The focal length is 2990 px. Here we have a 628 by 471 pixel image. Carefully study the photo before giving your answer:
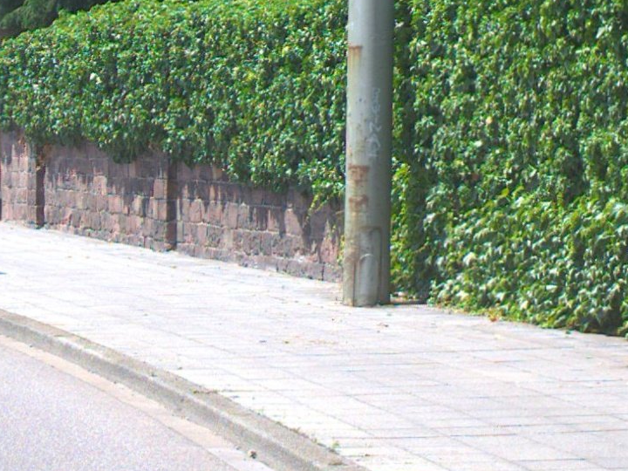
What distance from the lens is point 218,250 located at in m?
28.4

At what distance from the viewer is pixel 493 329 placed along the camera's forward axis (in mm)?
19327

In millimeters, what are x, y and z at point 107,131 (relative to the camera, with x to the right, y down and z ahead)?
(-2261, -1132, 32679)

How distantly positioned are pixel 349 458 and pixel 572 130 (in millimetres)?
6641

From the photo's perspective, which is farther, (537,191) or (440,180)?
(440,180)

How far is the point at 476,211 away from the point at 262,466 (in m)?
7.88

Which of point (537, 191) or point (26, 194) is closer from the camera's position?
point (537, 191)

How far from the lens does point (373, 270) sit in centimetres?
2102

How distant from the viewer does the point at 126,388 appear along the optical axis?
1651cm

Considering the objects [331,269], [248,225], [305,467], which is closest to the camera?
[305,467]

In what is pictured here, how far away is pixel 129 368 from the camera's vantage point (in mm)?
16753

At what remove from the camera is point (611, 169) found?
1793 centimetres

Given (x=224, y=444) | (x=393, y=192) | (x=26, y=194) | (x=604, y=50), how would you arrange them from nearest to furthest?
(x=224, y=444), (x=604, y=50), (x=393, y=192), (x=26, y=194)

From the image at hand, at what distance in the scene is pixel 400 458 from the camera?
12.4 metres

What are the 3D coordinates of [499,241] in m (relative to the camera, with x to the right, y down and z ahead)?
(1.24, 0.04, 20.14)

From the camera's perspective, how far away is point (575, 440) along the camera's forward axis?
1299 centimetres

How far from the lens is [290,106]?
81.0 ft

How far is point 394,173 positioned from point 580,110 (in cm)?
269

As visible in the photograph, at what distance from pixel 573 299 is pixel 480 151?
6.47ft

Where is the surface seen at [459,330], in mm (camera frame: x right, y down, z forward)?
(928, 602, 19226)

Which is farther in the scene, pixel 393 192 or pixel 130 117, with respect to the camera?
pixel 130 117

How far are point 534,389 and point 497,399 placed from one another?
59cm

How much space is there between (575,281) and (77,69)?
1584 cm
